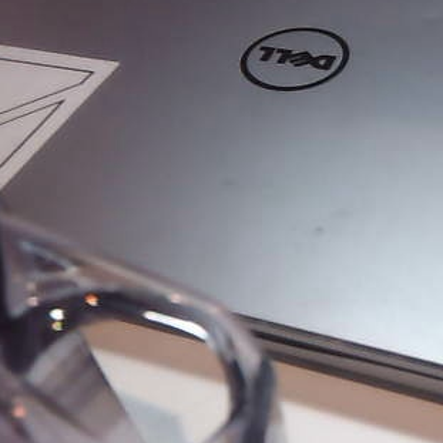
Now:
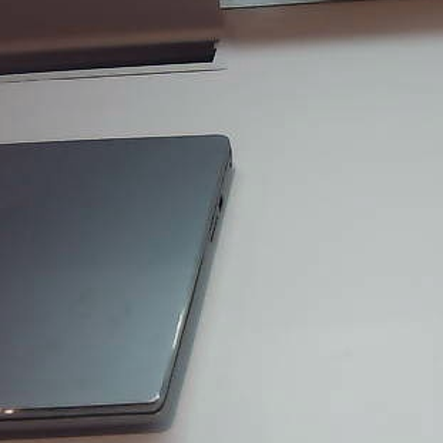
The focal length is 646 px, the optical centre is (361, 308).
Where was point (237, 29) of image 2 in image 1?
out of view
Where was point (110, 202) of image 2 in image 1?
out of view
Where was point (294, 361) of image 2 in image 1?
out of view
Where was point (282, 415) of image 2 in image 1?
out of view
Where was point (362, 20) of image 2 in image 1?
out of view
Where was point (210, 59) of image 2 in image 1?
out of view
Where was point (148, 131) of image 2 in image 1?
out of view
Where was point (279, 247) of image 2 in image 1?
out of view
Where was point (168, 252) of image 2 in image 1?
out of view
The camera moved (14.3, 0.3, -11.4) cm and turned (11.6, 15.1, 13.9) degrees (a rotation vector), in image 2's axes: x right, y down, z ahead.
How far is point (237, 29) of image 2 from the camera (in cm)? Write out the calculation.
Match in image 1: out of view, so can't triangulate
Depth ≈ 63.0 cm
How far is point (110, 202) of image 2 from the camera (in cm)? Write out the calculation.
Match in image 1: out of view, so can't triangulate
Depth ≈ 37.3 cm
